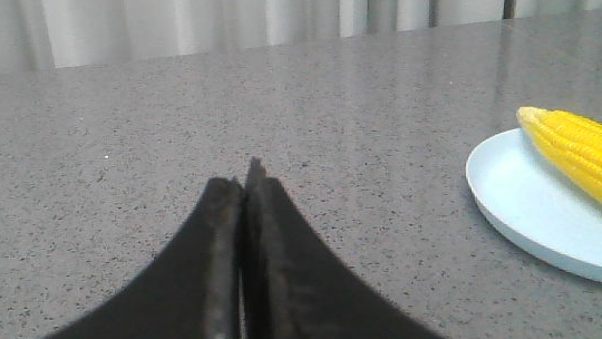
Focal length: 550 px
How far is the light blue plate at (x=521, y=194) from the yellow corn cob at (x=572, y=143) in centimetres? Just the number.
5.1
